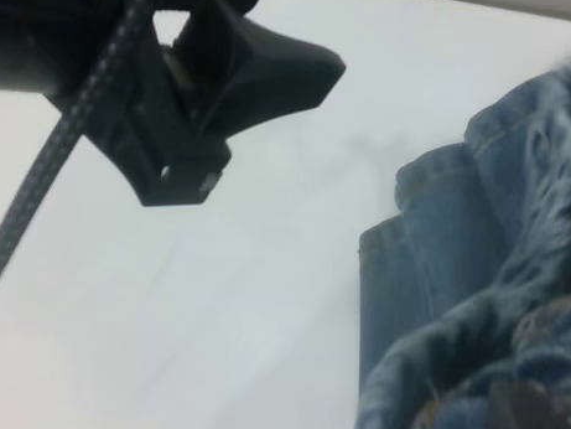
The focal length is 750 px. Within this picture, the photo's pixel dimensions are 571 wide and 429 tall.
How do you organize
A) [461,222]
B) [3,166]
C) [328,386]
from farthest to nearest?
[3,166]
[328,386]
[461,222]

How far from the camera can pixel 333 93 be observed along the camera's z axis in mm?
514

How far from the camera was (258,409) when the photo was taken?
43.9 cm

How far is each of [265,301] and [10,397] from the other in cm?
23.9

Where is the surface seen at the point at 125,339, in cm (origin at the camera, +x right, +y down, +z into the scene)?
(-11.2, 8.8, 52.6)

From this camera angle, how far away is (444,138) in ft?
1.47

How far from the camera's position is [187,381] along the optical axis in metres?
0.48

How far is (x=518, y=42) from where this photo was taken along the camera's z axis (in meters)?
0.45

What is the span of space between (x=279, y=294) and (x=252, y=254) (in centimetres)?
4.0

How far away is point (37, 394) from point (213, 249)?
0.18 metres

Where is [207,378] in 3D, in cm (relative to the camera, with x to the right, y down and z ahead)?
(-4.9, 10.3, 47.0)

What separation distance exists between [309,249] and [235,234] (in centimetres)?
6.4

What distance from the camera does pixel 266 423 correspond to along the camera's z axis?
1.416 feet

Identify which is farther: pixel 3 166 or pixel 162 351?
pixel 3 166

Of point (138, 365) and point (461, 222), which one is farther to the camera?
point (138, 365)

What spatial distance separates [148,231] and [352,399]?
223 mm

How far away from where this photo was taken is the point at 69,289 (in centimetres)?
58.5

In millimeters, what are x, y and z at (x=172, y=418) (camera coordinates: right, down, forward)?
(-71, 129, 472)

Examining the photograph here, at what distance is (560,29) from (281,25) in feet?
0.70

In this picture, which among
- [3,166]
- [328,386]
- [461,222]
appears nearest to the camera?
[461,222]

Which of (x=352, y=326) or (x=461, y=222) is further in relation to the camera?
(x=352, y=326)

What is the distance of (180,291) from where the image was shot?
0.52 meters

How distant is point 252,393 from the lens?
44.6 centimetres
